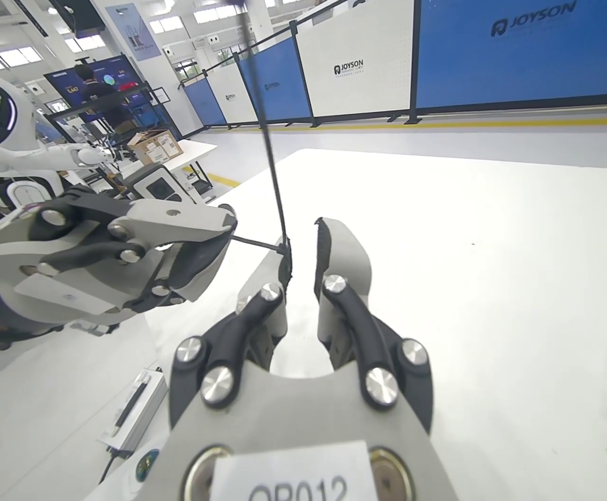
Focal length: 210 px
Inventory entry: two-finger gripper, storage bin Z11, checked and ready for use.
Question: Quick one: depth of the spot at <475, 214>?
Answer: 12.0 inches.

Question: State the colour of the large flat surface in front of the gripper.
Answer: The large flat surface is white.

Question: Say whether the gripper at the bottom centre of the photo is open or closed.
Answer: Partly open.

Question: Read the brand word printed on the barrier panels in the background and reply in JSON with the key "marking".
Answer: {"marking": "JOYSON"}

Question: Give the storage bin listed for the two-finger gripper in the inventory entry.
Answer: The two-finger gripper is listed in storage bin Z11.

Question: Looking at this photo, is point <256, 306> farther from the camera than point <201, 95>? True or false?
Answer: False.

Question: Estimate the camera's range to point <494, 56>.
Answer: 56.1 inches.

